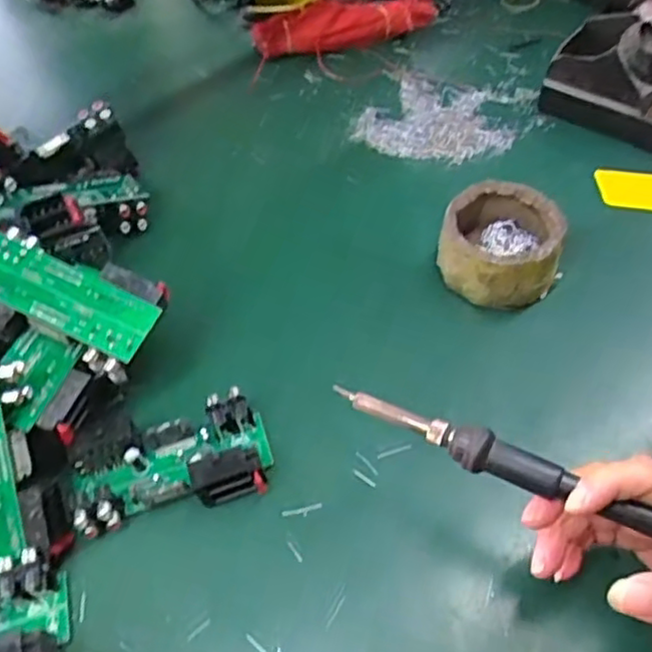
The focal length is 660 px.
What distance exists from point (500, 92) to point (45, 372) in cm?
46.4

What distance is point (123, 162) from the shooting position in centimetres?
59.4

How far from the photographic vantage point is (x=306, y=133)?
0.616 meters

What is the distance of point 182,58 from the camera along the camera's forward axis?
738mm

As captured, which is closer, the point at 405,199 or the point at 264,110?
the point at 405,199

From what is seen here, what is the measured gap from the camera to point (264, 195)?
1.980 feet

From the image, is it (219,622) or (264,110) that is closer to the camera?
(219,622)

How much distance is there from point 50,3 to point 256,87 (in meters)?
0.314

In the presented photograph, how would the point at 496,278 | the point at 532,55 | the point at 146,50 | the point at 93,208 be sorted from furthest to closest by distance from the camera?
1. the point at 146,50
2. the point at 532,55
3. the point at 93,208
4. the point at 496,278

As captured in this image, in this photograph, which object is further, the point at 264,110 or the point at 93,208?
the point at 264,110

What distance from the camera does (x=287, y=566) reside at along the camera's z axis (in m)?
0.387

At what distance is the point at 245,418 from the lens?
16.70 inches

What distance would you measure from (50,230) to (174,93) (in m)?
0.302

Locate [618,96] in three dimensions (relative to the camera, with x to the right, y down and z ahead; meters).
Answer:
(0.240, -0.188, 0.547)

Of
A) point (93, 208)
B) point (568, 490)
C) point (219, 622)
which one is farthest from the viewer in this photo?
point (93, 208)

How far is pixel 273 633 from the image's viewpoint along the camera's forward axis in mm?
365

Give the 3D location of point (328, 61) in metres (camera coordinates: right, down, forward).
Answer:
(0.003, -0.265, 0.679)

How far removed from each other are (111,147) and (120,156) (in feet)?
0.033

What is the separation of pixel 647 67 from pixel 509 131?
0.116m

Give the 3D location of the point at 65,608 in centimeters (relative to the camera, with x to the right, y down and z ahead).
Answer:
(-15.0, 16.3, 38.2)

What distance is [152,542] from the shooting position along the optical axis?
0.402 m

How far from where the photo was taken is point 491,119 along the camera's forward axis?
59.9 cm

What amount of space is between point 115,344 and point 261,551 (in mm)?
154
